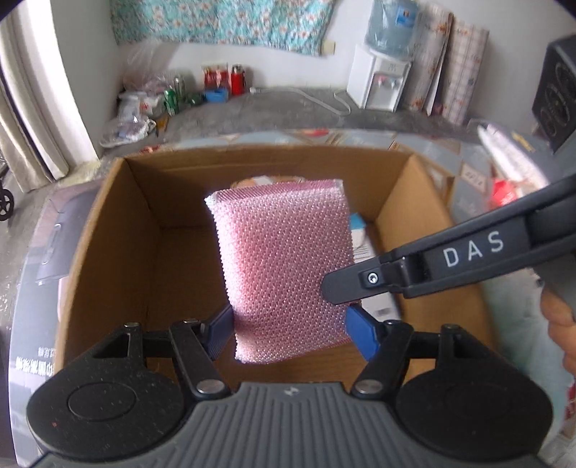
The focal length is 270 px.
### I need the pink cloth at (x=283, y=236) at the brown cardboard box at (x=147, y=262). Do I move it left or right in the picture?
left

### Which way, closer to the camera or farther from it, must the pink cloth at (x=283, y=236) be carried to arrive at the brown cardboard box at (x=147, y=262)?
farther

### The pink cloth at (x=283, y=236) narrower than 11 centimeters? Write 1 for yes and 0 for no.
1

